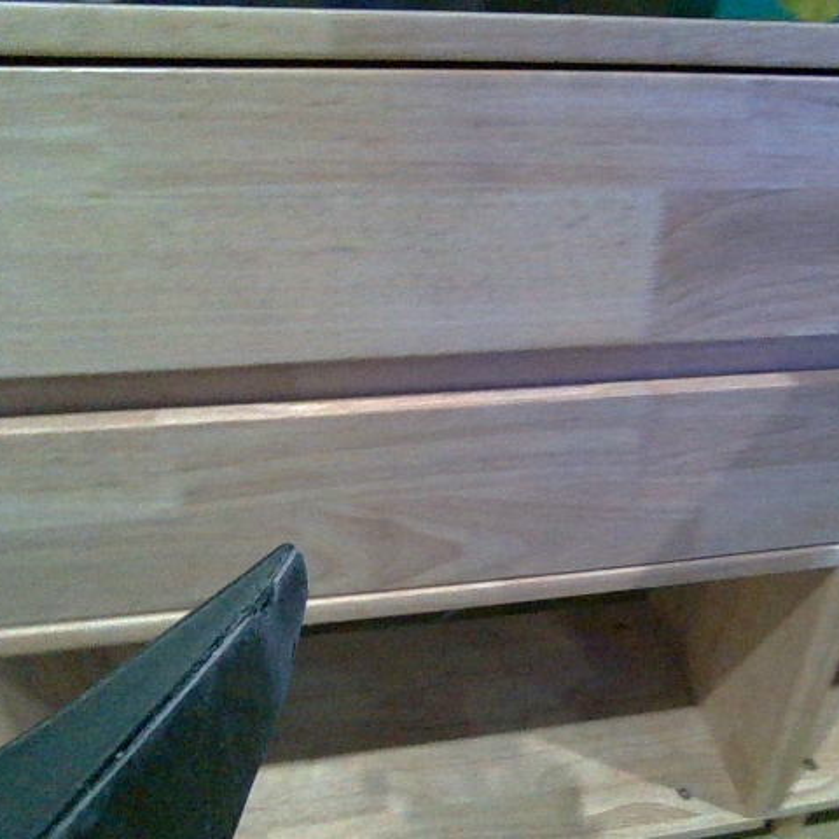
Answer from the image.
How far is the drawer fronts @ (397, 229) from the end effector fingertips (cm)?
Looks like 25.1 cm.

